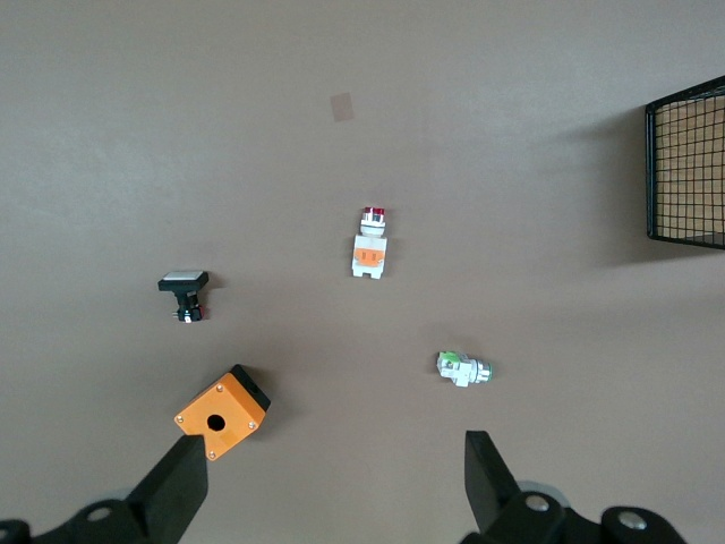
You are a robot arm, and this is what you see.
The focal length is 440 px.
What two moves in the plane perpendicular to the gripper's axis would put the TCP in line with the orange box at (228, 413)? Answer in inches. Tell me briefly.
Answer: It's 6.0in left and 5.0in down in the gripper's frame.
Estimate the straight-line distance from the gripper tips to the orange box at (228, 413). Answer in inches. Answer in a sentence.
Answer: From the end effector fingertips to the orange box at (228, 413) it is 15.5in.
